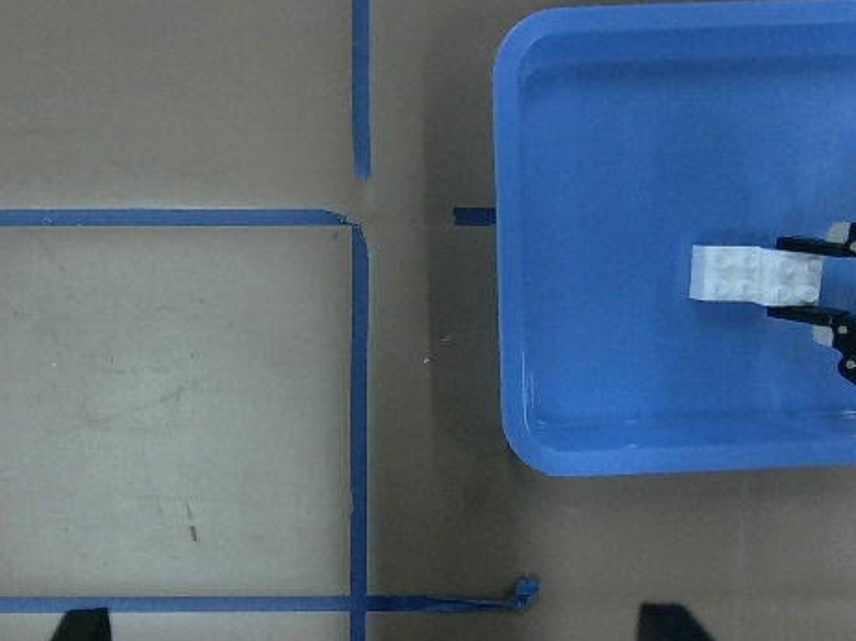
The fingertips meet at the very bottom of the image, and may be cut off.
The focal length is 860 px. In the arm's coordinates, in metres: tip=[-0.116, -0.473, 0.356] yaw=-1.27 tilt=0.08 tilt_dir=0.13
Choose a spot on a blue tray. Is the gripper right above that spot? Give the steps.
Blue tray: at (664, 128)
Spot straight below the gripper: (329, 381)
Gap right in the image ~ 0.202 m
Gap up in the image ~ 0.149 m
Image right, in the arm's axes = (cos(yaw), sin(yaw)) = (cos(-1.27), sin(-1.27)) = (0.296, -0.955)
Image up, in the arm's axes = (-sin(yaw), cos(yaw)) = (0.955, 0.296)
Move = gap right * image right + gap up * image up = 0.202 * (0.296, -0.955) + 0.149 * (0.955, 0.296) = (0.202, -0.149) m
New position = tip + move = (-0.116, -0.473) + (0.202, -0.149) = (0.086, -0.622) m
Distance to move = sqrt(0.202**2 + (-0.149)**2) = 0.251 m
Lined up (within 0.02 m)? 0.251 >= 0.02, so no
